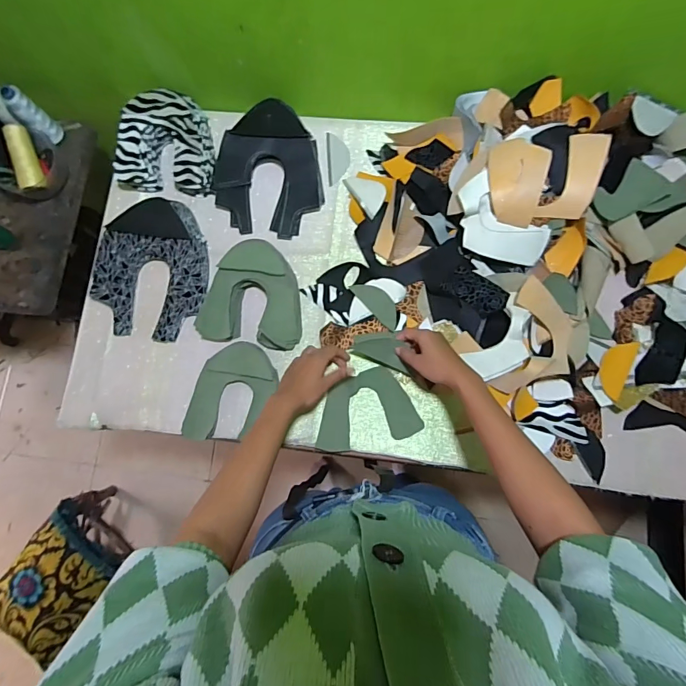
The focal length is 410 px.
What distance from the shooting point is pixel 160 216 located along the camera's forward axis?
68.9 cm

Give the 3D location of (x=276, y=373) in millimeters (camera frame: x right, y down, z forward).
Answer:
(-110, 50, 677)

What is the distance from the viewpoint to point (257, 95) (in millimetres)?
731

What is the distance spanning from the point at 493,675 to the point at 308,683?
0.09 meters

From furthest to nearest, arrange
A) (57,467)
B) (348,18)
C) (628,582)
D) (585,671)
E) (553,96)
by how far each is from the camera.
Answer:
(57,467)
(553,96)
(348,18)
(628,582)
(585,671)

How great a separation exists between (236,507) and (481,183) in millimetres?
573

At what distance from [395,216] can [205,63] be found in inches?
15.72

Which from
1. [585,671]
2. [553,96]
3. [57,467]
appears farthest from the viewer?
[57,467]

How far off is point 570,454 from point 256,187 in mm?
689

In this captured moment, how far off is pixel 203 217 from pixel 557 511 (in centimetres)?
69.6

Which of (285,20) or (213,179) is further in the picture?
(213,179)

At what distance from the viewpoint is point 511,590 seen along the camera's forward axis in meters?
0.26

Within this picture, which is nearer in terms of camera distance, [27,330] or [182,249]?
[182,249]

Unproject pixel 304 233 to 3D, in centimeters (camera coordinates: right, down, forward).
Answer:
(-7.0, -19.6, 73.6)

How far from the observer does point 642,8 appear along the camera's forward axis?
1.729ft

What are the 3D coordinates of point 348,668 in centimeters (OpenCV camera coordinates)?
(0.3, 17.0, 21.4)

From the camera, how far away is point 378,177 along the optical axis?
0.72 meters

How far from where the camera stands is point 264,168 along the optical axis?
0.75m

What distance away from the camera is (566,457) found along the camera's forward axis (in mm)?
642

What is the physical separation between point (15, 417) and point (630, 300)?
181.5cm

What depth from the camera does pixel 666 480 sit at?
2.062ft

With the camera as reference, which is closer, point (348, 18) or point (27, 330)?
point (348, 18)

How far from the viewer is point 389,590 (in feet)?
0.84
